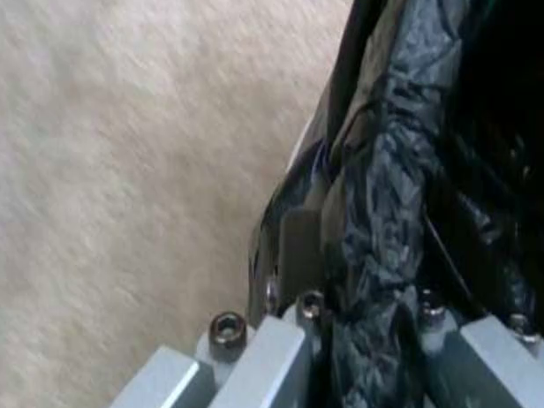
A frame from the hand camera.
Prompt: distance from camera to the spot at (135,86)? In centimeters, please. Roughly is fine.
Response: 36 centimeters, roughly.

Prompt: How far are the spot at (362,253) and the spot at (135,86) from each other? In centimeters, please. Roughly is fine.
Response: About 30 centimeters.

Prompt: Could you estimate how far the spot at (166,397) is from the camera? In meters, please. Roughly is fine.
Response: Close to 0.08 meters.

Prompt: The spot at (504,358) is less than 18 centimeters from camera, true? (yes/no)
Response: yes

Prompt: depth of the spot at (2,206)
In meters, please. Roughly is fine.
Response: I'd estimate 0.30 meters.

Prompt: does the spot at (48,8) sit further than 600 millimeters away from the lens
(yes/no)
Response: no

